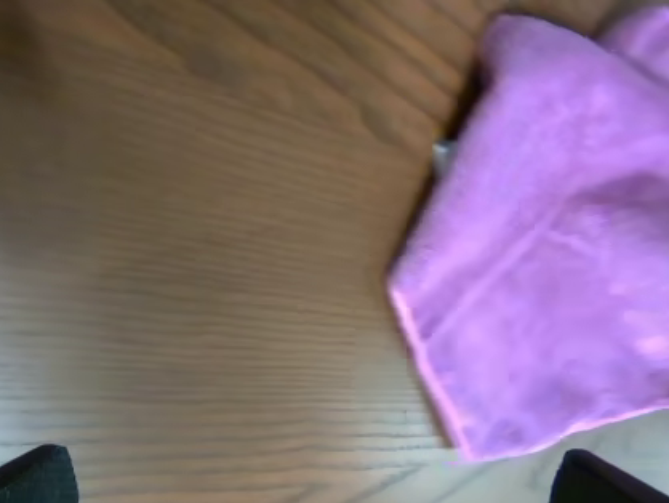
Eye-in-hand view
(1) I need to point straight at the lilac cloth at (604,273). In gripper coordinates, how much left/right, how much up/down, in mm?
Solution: 179mm to the right, then 56mm down.
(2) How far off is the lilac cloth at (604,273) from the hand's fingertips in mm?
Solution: 285mm.
